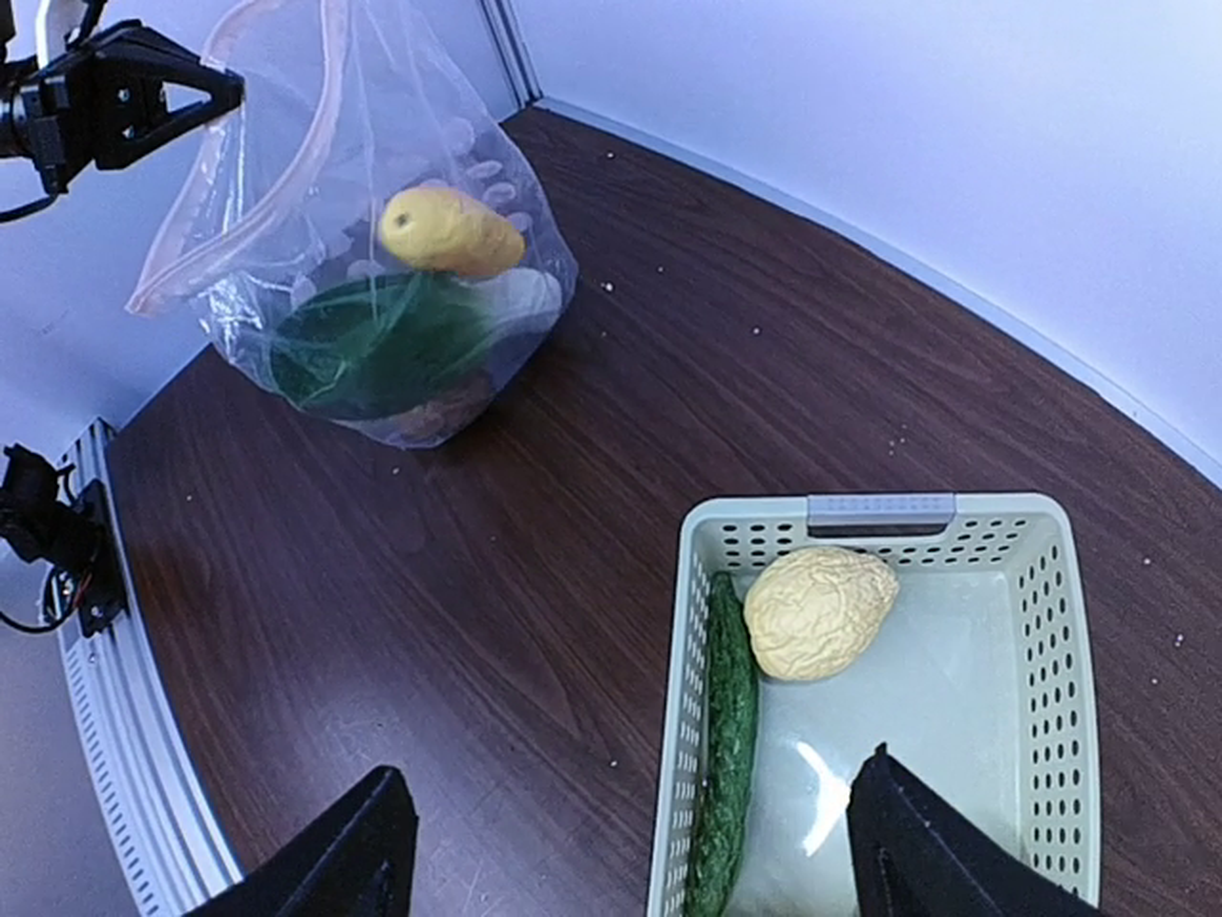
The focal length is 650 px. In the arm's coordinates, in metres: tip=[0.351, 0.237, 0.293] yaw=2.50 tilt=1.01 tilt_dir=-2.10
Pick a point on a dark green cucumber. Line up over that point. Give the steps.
Dark green cucumber: pixel (718, 835)
Spot straight below the gripper: (719, 820)
Gap right in the image ≈ 0.000 m
Gap up in the image ≈ -0.009 m
Image right, in the arm's axes = (cos(yaw), sin(yaw)) = (cos(2.50), sin(2.50)) = (-0.801, 0.598)
Image up, in the arm's axes = (-sin(yaw), cos(yaw)) = (-0.598, -0.801)
Move = gap right × image right + gap up × image up = 0.000 × (-0.801, 0.598) + (-0.009) × (-0.598, -0.801) = (0.005, 0.007) m
Goal = tip + move = (0.351, 0.237) + (0.005, 0.007) = (0.356, 0.244) m
Length of the move = √(0.005² + 0.007²) = 0.009 m
Lined up before moving (within 0.02 m)? 0.009 < 0.02, so yes
